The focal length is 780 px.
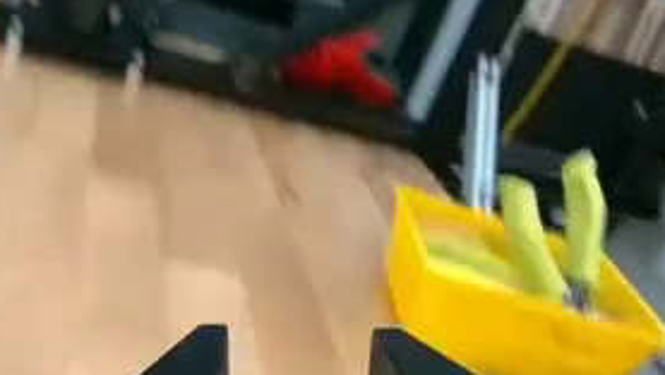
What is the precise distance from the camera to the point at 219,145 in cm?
63.9

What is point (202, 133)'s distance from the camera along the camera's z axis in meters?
0.648

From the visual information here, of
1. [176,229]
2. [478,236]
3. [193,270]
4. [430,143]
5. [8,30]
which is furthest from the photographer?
[430,143]

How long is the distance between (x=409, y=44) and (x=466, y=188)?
189 mm

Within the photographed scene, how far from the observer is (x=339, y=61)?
2.739 ft

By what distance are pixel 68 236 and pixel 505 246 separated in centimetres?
28.4

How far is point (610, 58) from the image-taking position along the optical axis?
3.804 m

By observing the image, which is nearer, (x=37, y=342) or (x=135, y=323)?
(x=37, y=342)

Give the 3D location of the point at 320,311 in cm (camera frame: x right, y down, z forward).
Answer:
(-0.9, 7.3, 45.9)

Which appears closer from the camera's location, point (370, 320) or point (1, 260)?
point (1, 260)

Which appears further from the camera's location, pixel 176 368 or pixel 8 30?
pixel 8 30

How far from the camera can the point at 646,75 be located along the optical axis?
3848 millimetres

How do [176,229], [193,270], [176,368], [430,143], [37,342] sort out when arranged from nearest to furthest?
[176,368]
[37,342]
[193,270]
[176,229]
[430,143]

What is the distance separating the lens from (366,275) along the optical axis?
0.524 metres

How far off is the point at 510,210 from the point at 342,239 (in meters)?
0.118

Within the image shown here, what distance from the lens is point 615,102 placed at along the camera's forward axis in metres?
3.880

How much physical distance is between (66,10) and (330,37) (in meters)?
0.244

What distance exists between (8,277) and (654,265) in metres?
3.825

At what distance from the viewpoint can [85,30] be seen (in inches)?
26.72

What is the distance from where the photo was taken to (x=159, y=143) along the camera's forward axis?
597 mm

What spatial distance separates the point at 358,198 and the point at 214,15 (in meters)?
0.501

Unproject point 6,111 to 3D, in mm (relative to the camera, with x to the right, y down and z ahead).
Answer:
(-238, -55, 540)

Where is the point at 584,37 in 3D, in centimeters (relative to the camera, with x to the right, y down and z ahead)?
(112.9, -68.0, 377.8)
